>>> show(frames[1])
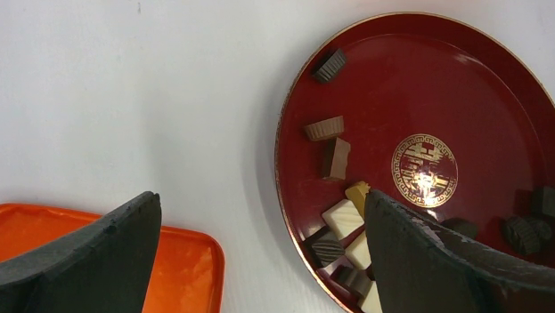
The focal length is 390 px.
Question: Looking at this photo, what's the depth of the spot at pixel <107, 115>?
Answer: around 12.3 inches

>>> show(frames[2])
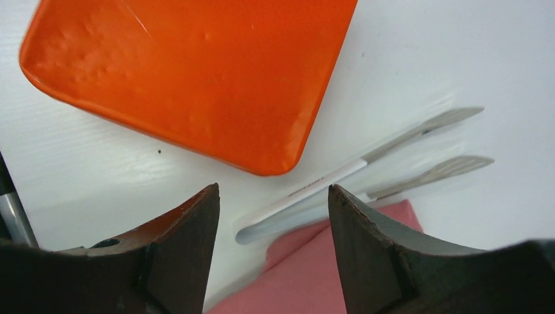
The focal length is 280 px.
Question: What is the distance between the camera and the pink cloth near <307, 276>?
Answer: around 10.4 inches

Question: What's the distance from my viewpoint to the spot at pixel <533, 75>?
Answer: around 14.3 inches

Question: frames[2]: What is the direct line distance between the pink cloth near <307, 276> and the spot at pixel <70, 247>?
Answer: around 8.2 inches

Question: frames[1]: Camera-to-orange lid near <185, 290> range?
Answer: around 11.8 inches

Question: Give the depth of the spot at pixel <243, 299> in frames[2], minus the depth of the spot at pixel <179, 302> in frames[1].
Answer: -1.6 inches

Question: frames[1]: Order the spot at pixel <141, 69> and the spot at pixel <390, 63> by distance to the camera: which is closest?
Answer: the spot at pixel <141, 69>

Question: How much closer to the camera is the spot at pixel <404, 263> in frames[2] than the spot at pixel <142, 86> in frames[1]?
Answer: 10.2 inches

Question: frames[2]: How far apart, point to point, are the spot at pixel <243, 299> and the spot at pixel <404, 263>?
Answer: around 8.9 inches

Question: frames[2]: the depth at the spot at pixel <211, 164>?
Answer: around 10.3 inches

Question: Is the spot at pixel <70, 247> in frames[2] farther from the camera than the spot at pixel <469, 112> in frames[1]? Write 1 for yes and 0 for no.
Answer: 0

